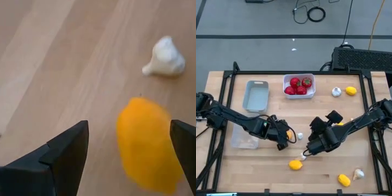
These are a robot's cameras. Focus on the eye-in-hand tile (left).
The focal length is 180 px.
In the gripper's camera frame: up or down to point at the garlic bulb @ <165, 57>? up
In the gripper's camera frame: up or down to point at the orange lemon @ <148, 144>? down
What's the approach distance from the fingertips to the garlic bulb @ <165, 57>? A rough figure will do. around 6 cm
